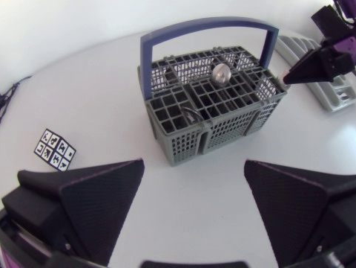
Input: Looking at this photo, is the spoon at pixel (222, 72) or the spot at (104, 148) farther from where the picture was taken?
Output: The spot at (104, 148)
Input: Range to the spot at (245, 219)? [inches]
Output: 9.9 inches
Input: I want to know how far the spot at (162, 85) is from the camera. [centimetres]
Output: 23.8 centimetres
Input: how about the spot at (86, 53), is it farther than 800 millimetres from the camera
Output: No
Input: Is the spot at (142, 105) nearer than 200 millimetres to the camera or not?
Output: No
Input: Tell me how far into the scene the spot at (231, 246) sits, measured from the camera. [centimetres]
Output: 22.8 centimetres
